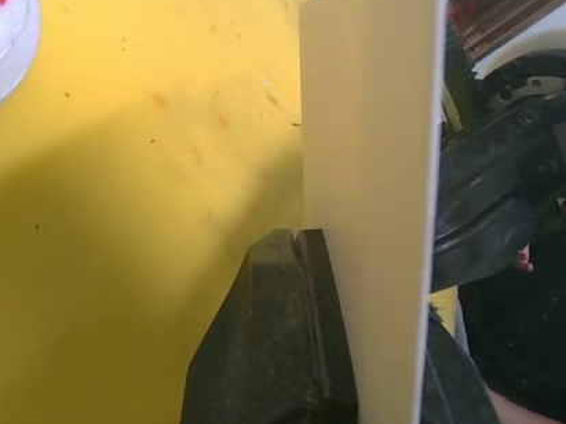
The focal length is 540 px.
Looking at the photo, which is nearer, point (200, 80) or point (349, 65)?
point (349, 65)

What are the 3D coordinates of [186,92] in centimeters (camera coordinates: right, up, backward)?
(-3.7, 4.5, -20.4)

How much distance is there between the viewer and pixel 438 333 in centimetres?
6.8

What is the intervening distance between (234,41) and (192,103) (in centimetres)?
7.6

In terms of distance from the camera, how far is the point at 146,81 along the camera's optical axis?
0.612 feet

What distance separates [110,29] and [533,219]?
0.148 m

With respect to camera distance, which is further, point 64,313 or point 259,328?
point 64,313

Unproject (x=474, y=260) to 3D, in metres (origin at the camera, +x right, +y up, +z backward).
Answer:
(0.047, -0.012, -0.133)

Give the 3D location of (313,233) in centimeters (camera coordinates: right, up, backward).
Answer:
(0.5, -0.3, -8.0)

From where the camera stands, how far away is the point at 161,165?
0.560 ft

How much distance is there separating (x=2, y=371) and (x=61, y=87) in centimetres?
8.2

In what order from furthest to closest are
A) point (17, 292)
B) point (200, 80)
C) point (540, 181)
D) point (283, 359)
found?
point (200, 80) → point (540, 181) → point (17, 292) → point (283, 359)

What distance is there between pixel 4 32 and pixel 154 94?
0.069 metres

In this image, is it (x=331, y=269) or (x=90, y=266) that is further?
(x=90, y=266)

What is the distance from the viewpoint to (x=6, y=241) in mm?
113

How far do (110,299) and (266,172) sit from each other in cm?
10.6

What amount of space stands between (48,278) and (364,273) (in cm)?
8.3

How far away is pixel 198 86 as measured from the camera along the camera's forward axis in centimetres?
21.4

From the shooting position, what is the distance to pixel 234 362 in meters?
0.062

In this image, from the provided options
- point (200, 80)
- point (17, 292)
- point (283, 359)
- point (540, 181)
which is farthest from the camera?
point (200, 80)

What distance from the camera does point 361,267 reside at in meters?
0.062

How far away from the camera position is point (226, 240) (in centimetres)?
17.6

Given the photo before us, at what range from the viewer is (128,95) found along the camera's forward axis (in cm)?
17.4
